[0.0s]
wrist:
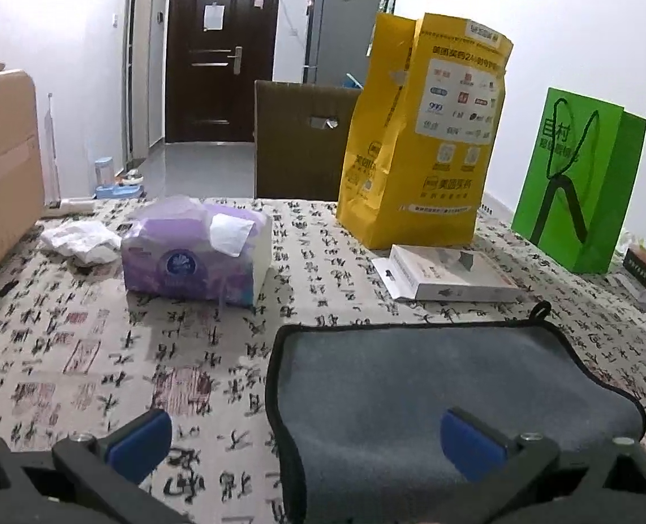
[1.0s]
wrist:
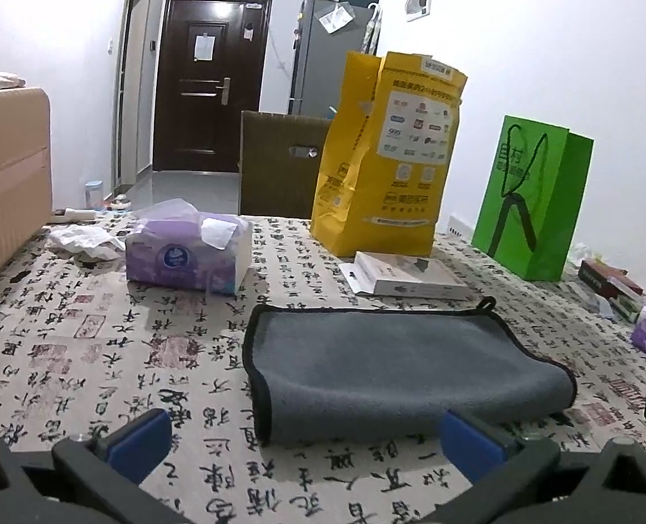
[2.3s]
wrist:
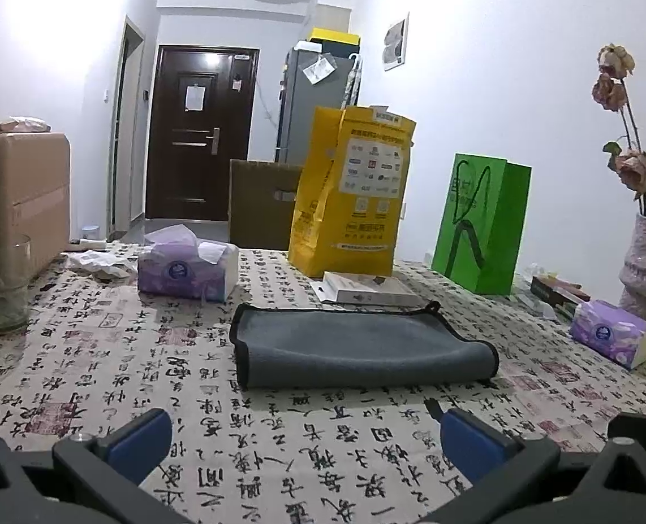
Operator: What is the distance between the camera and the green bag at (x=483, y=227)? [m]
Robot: about 0.779 m
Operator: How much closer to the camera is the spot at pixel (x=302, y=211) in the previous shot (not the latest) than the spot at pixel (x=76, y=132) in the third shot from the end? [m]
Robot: 0.944 m
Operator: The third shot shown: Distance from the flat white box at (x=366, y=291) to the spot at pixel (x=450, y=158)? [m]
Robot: about 1.306 m
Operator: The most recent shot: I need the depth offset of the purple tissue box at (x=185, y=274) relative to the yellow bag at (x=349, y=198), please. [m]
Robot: about -0.140 m
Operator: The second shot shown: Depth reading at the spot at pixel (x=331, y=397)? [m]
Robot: about 0.276 m
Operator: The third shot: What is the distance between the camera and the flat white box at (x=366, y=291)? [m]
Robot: about 0.633 m
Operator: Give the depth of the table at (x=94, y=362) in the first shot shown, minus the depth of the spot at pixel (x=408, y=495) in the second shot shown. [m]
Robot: 0.056 m
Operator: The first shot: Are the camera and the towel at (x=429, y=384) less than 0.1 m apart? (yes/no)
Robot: no
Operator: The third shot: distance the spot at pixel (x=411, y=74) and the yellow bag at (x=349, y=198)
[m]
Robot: about 1.797 m
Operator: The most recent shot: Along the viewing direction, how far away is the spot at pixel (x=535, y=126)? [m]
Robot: about 1.187 m
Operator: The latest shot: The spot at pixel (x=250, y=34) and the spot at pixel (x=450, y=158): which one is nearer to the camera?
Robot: the spot at pixel (x=450, y=158)
